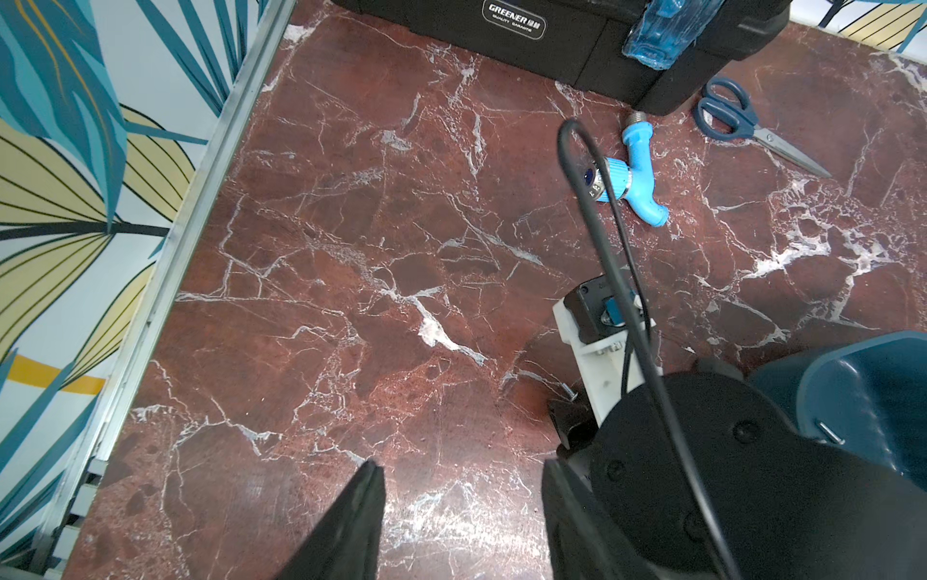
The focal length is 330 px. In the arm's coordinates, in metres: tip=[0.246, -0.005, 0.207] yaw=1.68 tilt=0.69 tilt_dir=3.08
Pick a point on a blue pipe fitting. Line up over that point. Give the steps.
Blue pipe fitting: pixel (632, 180)
Spot straight below the gripper: (434, 400)
Error right in the picture ≈ 0.186 m
Error up in the picture ≈ 0.188 m
Picture right, in the arm's axes = (cos(yaw), sin(yaw)) = (cos(1.68), sin(1.68)) = (-0.109, 0.994)
Picture up, in the arm's axes = (-sin(yaw), cos(yaw)) = (-0.994, -0.109)
Move = error right * picture right + error up * picture up = 0.186 * (-0.109, 0.994) + 0.188 * (-0.994, -0.109) = (-0.207, 0.164) m
Target = tip + move = (0.246, -0.005) + (-0.207, 0.164) = (0.039, 0.159) m
Distance to move = sqrt((-0.207)^2 + 0.164^2) = 0.264 m
Lined up before moving (within 0.02 m)? 0.264 >= 0.02, so no
